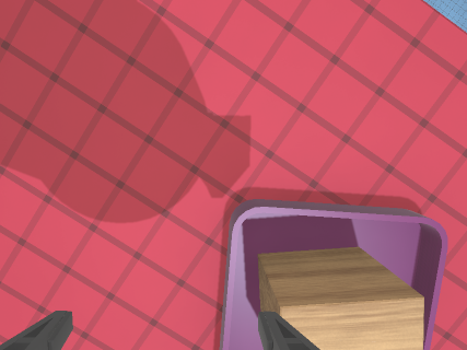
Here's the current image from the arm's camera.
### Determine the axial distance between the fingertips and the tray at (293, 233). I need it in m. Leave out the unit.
0.084

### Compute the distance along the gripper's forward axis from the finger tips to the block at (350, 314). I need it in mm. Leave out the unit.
20

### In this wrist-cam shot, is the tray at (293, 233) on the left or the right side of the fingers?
right

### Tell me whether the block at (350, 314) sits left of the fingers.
No

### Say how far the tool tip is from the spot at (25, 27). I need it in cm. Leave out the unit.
16.4

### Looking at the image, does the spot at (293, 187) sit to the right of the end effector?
Yes

